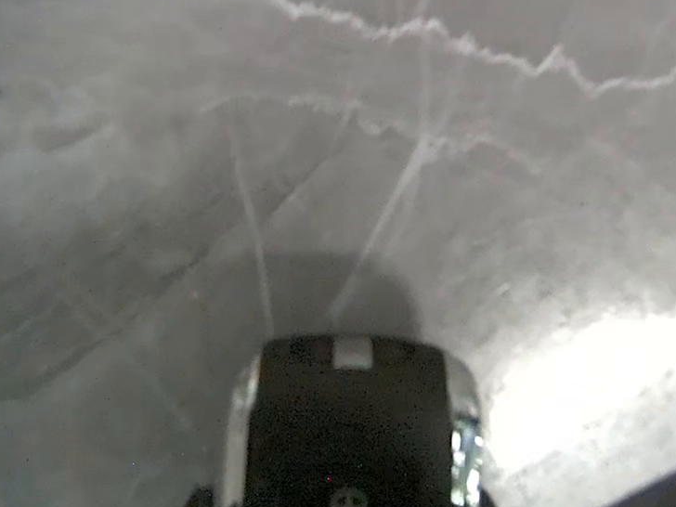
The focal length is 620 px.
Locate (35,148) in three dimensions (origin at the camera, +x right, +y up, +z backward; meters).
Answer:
(-0.044, 0.015, -0.090)

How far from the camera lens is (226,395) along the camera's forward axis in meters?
0.100

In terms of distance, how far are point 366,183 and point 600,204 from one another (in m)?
0.035

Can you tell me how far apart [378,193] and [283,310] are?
2.2cm

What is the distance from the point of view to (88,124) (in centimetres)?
8.9

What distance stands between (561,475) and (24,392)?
0.277 ft

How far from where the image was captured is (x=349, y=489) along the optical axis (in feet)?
0.254

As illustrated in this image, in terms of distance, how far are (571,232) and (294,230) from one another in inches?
1.64

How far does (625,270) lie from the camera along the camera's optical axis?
9.6 centimetres

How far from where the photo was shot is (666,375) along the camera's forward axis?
0.328 feet

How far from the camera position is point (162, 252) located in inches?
3.70

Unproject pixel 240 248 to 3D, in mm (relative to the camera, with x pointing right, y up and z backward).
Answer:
(-15, 1, -94)

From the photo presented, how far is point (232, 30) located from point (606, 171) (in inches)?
2.30

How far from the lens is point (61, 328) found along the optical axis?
0.318 ft

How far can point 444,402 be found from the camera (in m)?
0.079

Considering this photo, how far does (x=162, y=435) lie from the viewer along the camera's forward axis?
10.2 cm

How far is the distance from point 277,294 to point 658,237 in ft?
0.192

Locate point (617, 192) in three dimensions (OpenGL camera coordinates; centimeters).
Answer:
(4.2, 0.9, -9.2)
